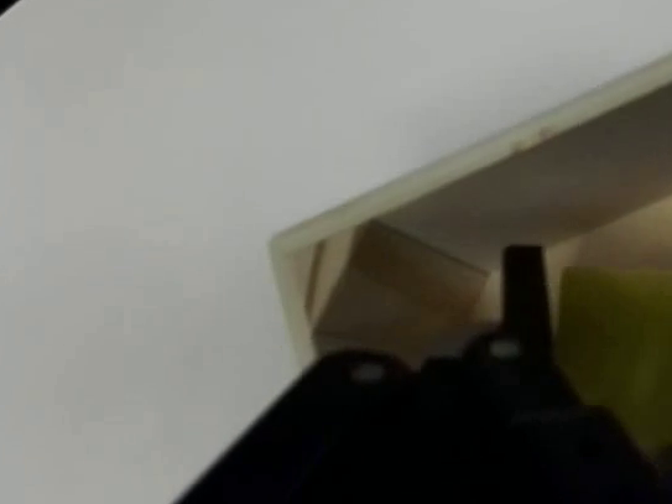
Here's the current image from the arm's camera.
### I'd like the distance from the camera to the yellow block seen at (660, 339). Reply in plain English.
About 17.1 cm.

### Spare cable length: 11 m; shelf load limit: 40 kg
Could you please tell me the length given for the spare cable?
The spare cable's length is given as 11 m.

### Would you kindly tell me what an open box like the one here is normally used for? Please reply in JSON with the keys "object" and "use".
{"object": "open box", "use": "holding or storing things"}

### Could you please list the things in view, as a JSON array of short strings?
["white surface", "open box with pale edges", "brown wooden-looking block", "yellow object", "black gripper"]

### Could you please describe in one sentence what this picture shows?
A dark gripper reaches over an open, pale-edged box on a white surface, with a yellow object and a brown wooden-looking piece inside the box.

